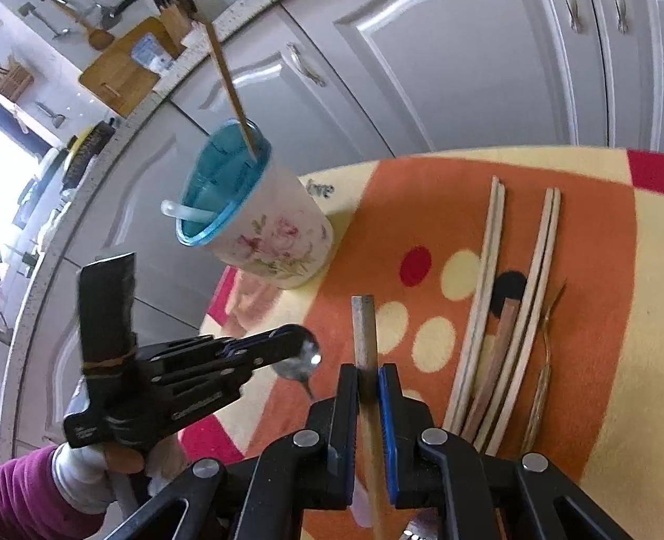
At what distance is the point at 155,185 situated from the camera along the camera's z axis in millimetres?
707

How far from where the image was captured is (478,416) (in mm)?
167

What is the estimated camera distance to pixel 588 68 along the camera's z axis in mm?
290

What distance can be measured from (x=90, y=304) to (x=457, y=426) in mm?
225

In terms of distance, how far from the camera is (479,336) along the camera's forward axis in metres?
0.194

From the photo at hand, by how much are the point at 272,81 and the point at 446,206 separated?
19.56 inches

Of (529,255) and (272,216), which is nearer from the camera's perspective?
(529,255)

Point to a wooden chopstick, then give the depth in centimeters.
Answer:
[365, 335], 11.7 centimeters

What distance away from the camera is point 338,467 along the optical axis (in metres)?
0.067

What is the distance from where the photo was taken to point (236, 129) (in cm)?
29.0

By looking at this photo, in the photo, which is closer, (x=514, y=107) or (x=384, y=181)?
(x=384, y=181)

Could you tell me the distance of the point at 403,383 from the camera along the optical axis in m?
0.214

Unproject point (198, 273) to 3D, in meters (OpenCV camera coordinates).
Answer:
(-0.361, 0.005, 0.821)

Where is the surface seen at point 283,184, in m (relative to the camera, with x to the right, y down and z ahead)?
(-0.042, -0.072, 0.264)

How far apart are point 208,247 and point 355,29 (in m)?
0.420

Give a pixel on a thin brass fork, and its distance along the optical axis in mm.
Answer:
(546, 356), 161 mm

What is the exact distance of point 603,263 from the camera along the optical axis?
162 millimetres

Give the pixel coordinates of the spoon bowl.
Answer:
(303,359)

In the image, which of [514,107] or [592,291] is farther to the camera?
[514,107]

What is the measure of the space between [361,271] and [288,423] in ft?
0.487
